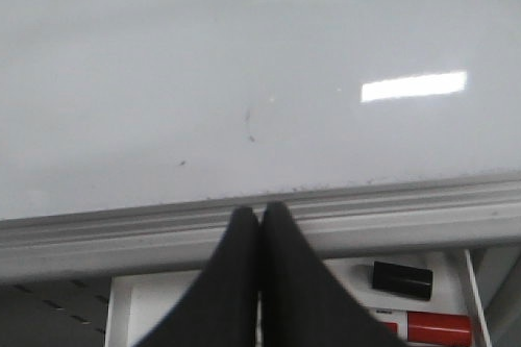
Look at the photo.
Best lateral move for the gripper to line up with the tray seen at 477,303: right.
To line up with the gripper, the red marker seen at 427,328 must be moved to the left in this image.
Best lateral move for the gripper to line up with the black cap seen at 403,279: right.
